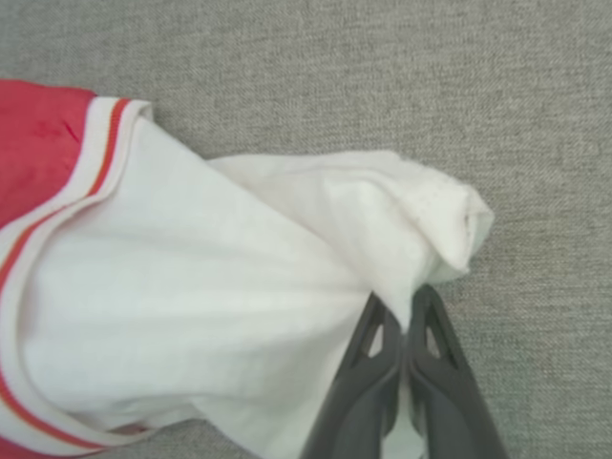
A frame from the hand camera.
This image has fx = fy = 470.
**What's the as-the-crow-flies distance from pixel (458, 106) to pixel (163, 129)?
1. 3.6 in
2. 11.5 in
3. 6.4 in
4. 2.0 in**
1. 3.6 in

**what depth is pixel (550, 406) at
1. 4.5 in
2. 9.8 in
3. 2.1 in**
1. 4.5 in

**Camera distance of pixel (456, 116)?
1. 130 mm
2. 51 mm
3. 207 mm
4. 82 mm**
1. 130 mm

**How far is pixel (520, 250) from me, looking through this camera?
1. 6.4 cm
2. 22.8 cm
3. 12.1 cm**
3. 12.1 cm

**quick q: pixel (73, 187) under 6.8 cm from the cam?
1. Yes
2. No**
2. No

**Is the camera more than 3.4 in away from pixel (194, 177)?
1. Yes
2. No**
1. Yes

